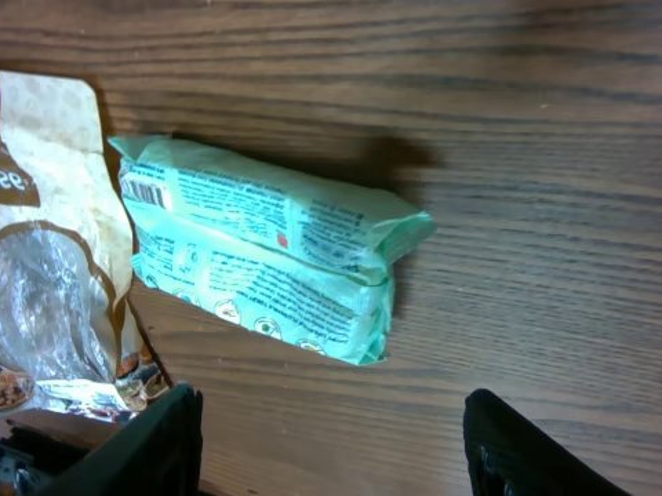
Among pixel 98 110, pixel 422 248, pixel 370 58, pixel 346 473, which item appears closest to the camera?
pixel 370 58

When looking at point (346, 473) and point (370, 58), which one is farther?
point (346, 473)

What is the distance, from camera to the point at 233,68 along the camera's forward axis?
15.1 cm

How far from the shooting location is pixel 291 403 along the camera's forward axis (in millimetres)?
249

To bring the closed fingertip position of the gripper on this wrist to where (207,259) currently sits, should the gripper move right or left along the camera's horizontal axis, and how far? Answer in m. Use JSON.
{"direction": "left", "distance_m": 0.050}

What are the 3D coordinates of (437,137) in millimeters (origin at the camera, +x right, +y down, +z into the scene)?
(33, -35, 138)

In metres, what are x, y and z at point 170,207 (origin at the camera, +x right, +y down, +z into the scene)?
(-0.058, -0.015, 0.165)

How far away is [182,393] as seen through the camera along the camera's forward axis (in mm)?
88

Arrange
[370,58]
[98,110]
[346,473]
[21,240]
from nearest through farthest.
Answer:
[370,58], [98,110], [21,240], [346,473]

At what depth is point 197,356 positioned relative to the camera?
0.26 metres

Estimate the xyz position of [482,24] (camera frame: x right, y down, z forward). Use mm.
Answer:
(40, -60, 117)

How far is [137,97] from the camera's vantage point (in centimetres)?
17.3

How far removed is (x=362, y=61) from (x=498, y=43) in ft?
0.13

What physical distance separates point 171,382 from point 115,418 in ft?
0.19

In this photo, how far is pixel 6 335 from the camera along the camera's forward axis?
0.822ft

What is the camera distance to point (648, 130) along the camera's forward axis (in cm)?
11.6

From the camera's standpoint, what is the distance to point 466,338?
6.98 inches

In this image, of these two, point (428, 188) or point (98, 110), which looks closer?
point (428, 188)

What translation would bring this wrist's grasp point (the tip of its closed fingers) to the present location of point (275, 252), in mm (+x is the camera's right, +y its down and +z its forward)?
(-23, -33, 67)

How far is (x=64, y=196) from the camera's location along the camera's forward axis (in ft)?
0.68

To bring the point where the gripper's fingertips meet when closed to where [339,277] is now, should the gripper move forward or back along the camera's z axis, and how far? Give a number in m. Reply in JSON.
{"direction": "forward", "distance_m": 0.055}

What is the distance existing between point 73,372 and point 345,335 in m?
0.19

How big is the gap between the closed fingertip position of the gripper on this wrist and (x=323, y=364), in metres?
0.13

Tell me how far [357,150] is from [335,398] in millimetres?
137

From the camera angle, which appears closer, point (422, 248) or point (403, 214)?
point (403, 214)

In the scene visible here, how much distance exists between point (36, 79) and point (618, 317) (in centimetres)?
23.6

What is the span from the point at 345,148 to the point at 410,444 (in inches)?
6.32
